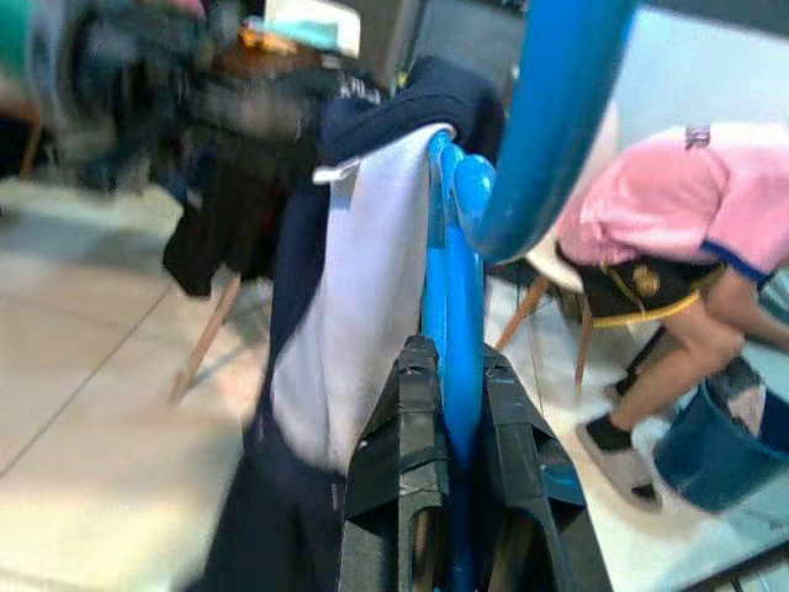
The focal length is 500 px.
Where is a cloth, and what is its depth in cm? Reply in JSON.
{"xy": [697, 194], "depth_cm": 98.9}
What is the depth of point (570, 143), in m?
0.062
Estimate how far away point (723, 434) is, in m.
1.023
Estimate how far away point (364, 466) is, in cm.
6.7
